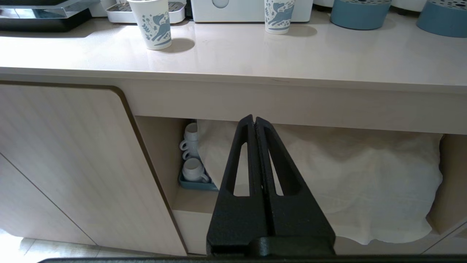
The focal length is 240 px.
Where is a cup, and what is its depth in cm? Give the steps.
Location: (150, 10)
Endpoints: (137, 25), (169, 22)
Size in the image = sqrt((169 - 137)^2 + (25 - 22)^2) = 32 px
Real size: about 5.9 cm
Depth = focal length * real size / size in the image = 240 * 5.9 / 32 = 44.2 cm
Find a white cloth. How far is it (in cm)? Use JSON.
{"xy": [369, 169], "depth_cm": 65.9}
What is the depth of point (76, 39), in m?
0.527
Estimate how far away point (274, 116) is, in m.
0.454
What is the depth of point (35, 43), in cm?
51.7
